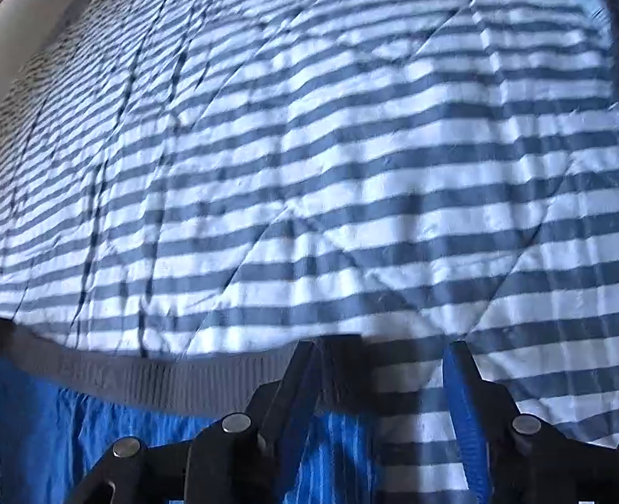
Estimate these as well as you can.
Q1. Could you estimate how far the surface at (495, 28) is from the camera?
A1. Looking through the camera, the surface at (495, 28) is about 6.8 inches away.

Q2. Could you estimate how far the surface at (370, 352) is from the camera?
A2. Looking through the camera, the surface at (370, 352) is about 6.0 inches away.

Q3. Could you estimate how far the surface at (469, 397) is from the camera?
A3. Looking through the camera, the surface at (469, 397) is about 3.3 inches away.

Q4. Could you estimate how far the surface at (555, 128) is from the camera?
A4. Looking through the camera, the surface at (555, 128) is about 5.7 inches away.

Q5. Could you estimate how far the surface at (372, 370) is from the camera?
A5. Looking through the camera, the surface at (372, 370) is about 5.9 inches away.

